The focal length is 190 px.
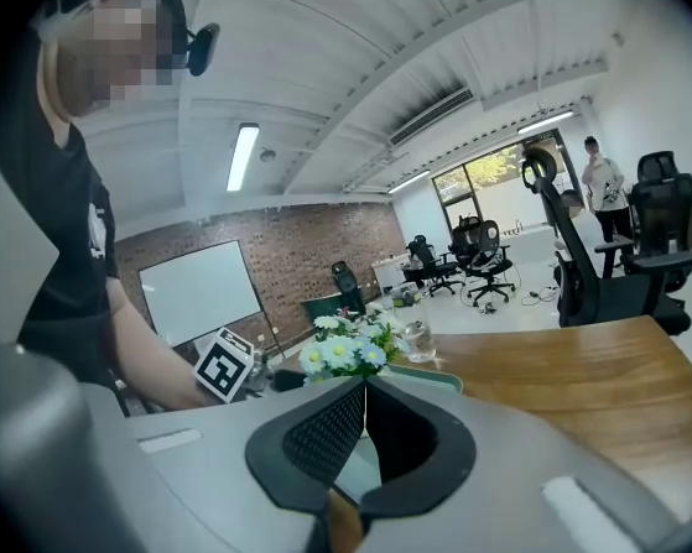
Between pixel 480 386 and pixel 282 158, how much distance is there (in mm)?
3491

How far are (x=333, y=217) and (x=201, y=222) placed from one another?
2648 millimetres

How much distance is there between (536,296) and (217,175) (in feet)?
14.832

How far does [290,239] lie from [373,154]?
2.346m

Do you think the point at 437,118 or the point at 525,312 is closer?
the point at 525,312

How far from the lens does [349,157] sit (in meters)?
3.281

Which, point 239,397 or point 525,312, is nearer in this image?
point 239,397

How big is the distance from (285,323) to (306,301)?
53.8cm

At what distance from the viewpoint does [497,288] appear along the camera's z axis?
193.9 centimetres

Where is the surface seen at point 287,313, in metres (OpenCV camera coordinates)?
(-1.033, 0.648, 3.218)

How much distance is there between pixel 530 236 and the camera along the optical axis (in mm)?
2603

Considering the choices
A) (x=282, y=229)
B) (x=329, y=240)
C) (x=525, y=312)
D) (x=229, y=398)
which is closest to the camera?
(x=229, y=398)

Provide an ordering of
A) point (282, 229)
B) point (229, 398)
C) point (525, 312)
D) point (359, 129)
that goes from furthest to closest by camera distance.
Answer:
point (282, 229) > point (359, 129) > point (525, 312) > point (229, 398)

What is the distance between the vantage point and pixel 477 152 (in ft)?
11.630

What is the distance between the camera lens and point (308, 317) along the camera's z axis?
3.416m

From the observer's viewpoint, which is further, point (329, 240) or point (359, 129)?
point (329, 240)

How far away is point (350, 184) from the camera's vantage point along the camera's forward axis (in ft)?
13.390

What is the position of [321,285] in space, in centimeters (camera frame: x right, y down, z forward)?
(-49.8, 17.1, 373.7)

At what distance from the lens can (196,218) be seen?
99.43 inches

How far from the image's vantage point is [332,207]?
4.252 metres

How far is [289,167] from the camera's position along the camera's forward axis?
3.047 m

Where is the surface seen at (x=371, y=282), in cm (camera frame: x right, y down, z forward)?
(64.3, 15.2, 459.2)

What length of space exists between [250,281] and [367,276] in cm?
288.7
